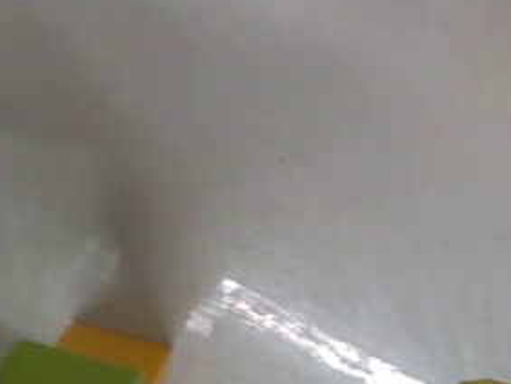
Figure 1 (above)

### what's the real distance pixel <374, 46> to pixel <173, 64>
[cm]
5.2 cm.

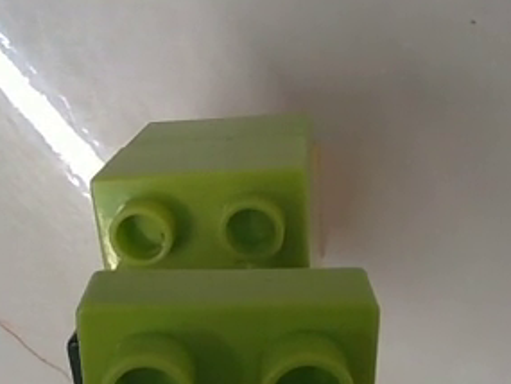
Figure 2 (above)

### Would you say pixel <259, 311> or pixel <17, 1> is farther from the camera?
Pixel <17, 1>.

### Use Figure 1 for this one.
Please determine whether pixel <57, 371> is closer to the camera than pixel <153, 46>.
Yes.

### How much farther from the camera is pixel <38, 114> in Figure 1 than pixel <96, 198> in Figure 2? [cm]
9.4 cm.

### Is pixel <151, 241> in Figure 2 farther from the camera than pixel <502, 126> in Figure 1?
No.

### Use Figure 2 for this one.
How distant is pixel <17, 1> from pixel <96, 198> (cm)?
9.1 cm.

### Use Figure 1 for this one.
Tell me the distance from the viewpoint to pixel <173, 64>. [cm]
18.8 cm.

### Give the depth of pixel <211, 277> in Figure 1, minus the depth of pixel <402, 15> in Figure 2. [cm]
3.8 cm.

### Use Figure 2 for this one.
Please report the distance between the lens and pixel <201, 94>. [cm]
17.6 cm.

